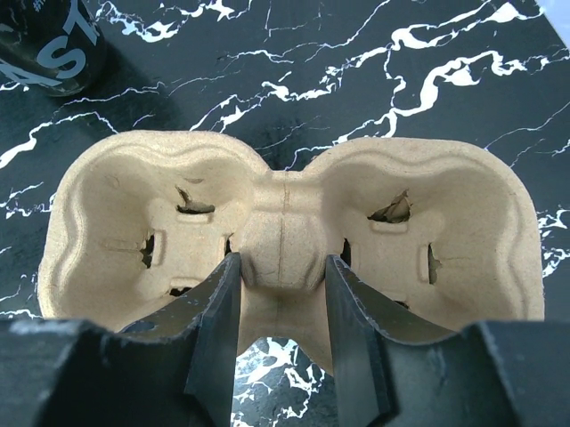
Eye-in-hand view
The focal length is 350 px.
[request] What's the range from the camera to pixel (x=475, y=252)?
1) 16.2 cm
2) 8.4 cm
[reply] 1) 16.2 cm
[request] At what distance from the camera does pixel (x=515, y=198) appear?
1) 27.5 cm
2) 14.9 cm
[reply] 2) 14.9 cm
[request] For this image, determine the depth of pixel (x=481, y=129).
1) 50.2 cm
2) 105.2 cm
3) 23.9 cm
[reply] 3) 23.9 cm
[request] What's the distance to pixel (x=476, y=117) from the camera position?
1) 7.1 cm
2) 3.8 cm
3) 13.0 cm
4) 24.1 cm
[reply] 4) 24.1 cm
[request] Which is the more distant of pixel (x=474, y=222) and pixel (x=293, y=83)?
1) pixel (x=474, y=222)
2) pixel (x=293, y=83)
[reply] 2) pixel (x=293, y=83)
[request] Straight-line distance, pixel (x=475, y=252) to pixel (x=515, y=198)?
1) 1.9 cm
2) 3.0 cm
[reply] 2) 3.0 cm
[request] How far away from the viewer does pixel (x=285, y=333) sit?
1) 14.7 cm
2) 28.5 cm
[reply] 1) 14.7 cm
